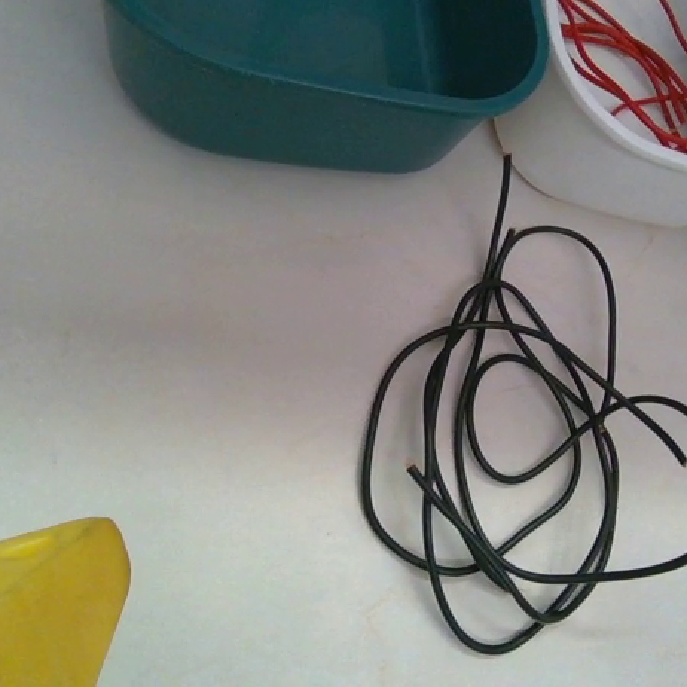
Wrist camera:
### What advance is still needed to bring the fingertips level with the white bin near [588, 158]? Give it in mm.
The white bin near [588, 158]: 187mm.

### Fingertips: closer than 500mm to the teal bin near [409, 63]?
Yes

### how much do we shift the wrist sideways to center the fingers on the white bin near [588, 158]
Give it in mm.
Maybe 74mm right.

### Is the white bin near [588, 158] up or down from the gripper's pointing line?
Go up.

